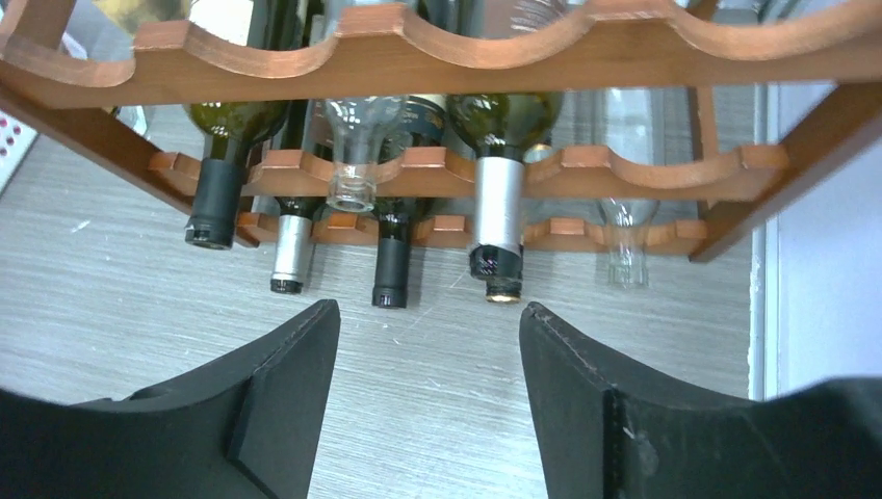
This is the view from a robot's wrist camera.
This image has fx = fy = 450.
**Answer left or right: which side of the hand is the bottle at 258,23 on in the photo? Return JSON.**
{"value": "left"}

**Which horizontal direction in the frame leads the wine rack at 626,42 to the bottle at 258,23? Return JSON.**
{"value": "left"}

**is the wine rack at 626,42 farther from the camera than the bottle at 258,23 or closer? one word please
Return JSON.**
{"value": "closer"}

